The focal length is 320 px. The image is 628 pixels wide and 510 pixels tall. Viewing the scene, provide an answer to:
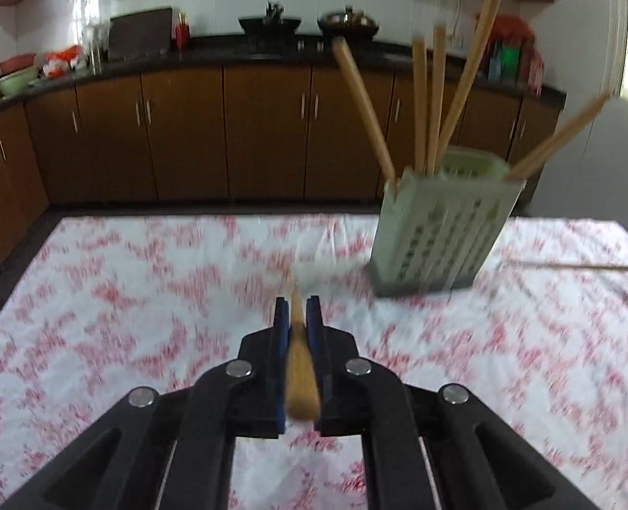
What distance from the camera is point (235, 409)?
0.069 m

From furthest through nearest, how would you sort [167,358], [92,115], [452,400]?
[92,115], [167,358], [452,400]

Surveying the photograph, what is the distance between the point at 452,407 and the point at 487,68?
2.108 metres

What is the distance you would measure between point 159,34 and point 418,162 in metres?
1.802

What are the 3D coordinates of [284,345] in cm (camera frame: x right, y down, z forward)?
(-0.9, 2.8, 9.4)

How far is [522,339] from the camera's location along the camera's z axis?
0.273 metres

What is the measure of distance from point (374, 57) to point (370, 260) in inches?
52.53

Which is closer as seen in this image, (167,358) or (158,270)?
(167,358)

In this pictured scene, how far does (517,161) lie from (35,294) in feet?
6.688

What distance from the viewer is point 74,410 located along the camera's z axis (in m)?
0.174

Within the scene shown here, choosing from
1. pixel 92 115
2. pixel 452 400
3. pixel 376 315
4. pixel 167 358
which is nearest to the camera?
pixel 452 400

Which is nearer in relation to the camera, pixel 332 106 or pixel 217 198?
pixel 332 106

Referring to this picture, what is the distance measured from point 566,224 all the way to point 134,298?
0.723m

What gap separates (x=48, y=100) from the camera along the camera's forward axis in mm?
970

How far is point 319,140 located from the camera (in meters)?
1.340

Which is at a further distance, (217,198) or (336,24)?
(217,198)

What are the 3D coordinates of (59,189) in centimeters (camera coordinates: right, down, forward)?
(-140.3, -33.4, 128.7)

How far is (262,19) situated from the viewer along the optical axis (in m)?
1.071

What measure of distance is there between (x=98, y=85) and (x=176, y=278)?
4.305ft

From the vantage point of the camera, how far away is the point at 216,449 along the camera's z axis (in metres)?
0.053

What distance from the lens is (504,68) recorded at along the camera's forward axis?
1.432m

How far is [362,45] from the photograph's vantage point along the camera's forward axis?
4.249ft

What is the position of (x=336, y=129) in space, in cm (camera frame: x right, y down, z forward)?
(10.6, -55.5, 131.5)
